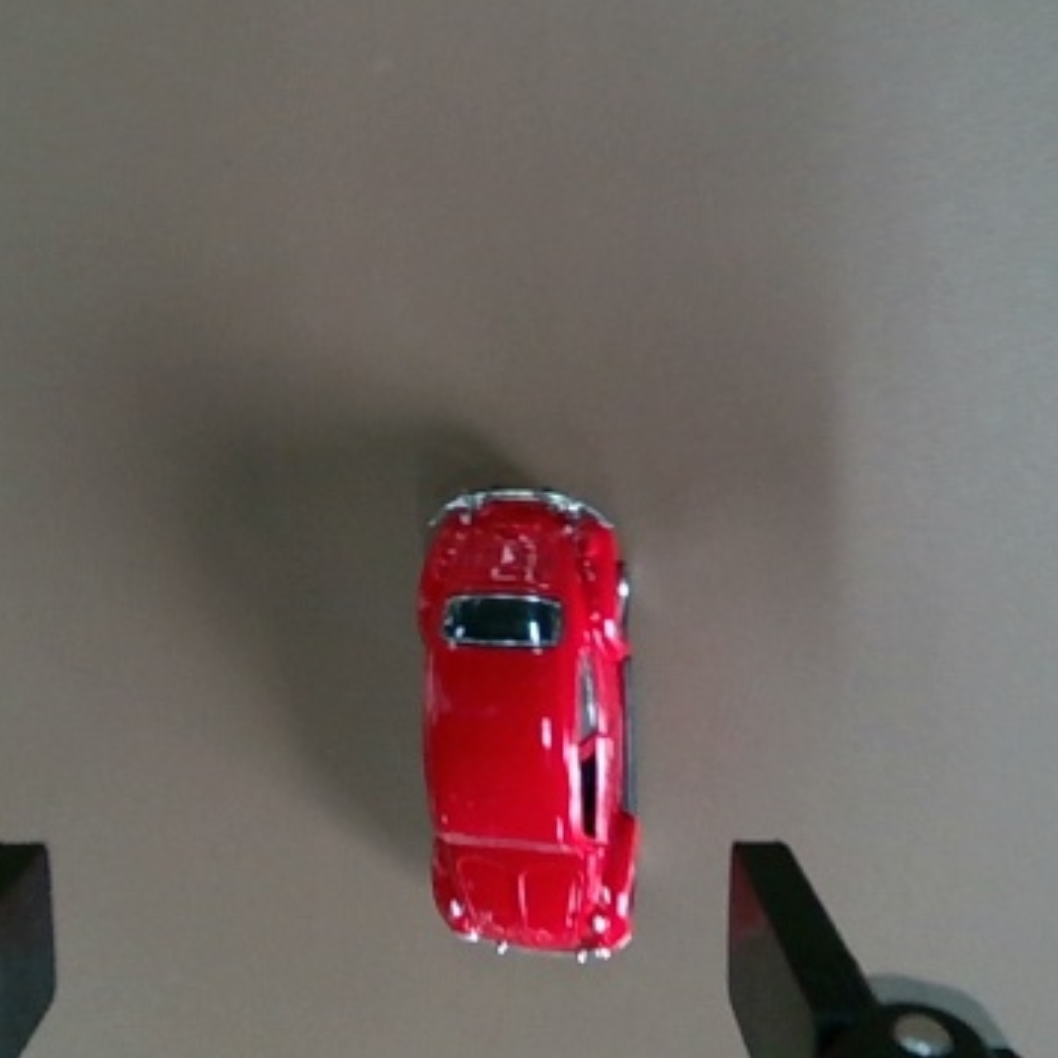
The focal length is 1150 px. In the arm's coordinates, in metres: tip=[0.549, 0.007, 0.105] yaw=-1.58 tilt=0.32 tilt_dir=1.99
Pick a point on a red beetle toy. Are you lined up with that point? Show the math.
Red beetle toy: at (526, 721)
Spot straight below the gripper: (514, 667)
Error right in the picture ~ 0.002 m
Error up in the picture ~ -0.011 m
Picture right, in the arm's axes = (cos(yaw), sin(yaw)) = (cos(-1.58), sin(-1.58)) = (-0.009, -1.000)
Picture up, in the arm's axes = (-sin(yaw), cos(yaw)) = (1.000, -0.009)
Move = error right * picture right + error up * picture up = 0.002 * (-0.009, -1.000) + (-0.011) * (1.000, -0.009) = (-0.011, -0.002) m
New position = tip + move = (0.549, 0.007) + (-0.011, -0.002) = (0.538, 0.005) m
Length of the move = sqrt((-0.011)**2 + (-0.002)**2) = 0.011 m
Lined up (within 0.02 m)? 0.011 < 0.02, so yes
